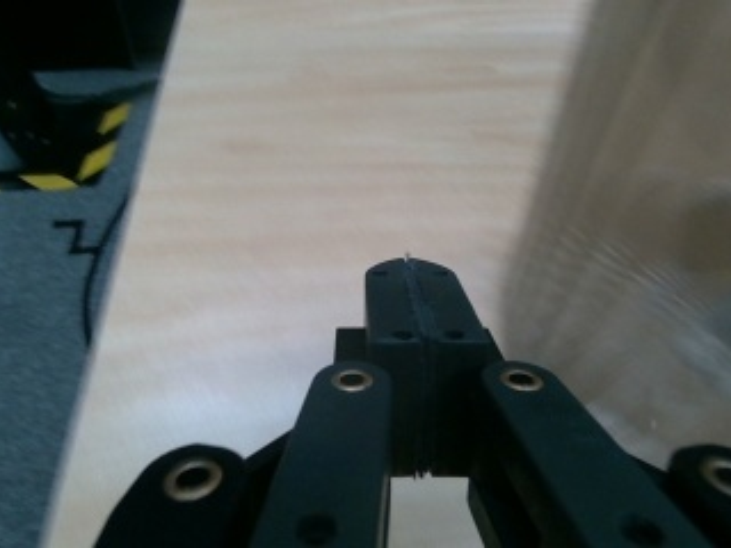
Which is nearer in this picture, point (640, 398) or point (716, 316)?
point (640, 398)

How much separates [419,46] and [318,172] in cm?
12.6

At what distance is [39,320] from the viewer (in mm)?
944

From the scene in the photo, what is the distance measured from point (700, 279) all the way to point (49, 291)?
1107 millimetres

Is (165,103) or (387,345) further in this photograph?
(165,103)

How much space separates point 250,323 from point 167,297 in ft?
0.106

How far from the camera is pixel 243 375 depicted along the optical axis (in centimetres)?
15.9

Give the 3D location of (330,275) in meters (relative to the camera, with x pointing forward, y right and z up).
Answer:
(0.185, -0.013, 0.000)

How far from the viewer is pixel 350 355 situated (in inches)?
3.69

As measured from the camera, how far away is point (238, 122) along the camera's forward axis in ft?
0.784

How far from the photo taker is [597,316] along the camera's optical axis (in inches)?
7.04

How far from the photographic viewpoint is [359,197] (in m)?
0.211

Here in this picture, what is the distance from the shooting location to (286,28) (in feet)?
0.977

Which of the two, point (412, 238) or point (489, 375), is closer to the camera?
point (489, 375)

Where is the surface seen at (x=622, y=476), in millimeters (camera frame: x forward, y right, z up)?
(54, 28, -22)

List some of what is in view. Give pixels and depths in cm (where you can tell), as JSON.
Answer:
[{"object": "mesh wastebasket", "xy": [697, 229]}, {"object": "thin black cable", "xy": [97, 256]}, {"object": "yellow-and-black striped block", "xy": [62, 142], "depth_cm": 125.7}, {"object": "pale wooden desk", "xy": [330, 149], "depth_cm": 22.9}]

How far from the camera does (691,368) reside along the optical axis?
0.167m

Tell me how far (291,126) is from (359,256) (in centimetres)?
8.7
